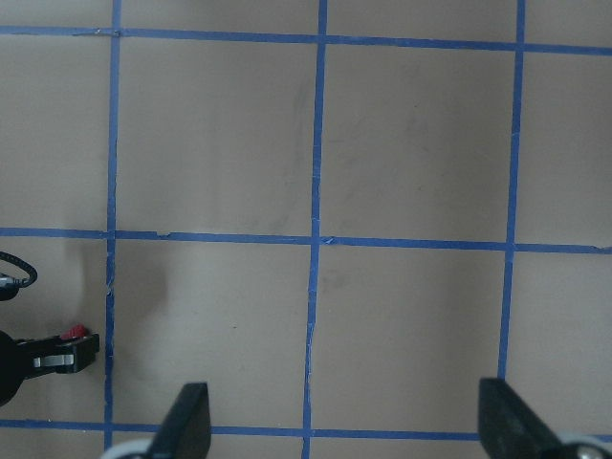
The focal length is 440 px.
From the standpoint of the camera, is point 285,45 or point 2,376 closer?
point 2,376

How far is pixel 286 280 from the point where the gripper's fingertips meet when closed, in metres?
0.372

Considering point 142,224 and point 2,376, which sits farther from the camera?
point 142,224

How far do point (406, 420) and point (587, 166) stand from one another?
0.374 m

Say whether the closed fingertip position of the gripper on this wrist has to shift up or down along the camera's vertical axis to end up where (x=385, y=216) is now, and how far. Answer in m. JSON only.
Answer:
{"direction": "up", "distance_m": 0.075}

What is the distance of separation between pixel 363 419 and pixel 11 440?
426 mm

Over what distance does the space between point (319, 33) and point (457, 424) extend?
1.627 feet

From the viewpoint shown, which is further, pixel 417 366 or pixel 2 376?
pixel 417 366

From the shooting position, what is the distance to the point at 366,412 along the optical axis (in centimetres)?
53.7

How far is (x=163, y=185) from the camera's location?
524mm

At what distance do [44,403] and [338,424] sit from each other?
0.355 m

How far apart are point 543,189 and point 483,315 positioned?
166mm

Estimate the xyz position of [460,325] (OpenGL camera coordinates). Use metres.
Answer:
(0.185, -0.114, -0.536)

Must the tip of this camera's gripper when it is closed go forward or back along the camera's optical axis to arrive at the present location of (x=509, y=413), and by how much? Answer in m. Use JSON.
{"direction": "back", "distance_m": 0.037}

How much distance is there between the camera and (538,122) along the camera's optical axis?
0.527 meters

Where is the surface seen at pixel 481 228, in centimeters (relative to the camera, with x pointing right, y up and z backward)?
(20.9, 0.4, -53.2)

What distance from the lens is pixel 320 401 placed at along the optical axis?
0.536 meters

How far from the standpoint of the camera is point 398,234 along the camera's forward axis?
1.741ft

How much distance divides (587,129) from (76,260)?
62.7 cm

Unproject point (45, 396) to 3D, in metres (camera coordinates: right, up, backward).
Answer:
(-0.315, -0.199, -0.532)

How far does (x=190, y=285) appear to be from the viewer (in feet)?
1.737

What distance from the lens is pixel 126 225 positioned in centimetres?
52.5

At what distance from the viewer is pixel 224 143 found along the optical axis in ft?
1.718

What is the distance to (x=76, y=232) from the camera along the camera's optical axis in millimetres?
524

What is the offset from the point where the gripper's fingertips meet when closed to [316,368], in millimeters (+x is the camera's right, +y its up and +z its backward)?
(-1, -108, -374)
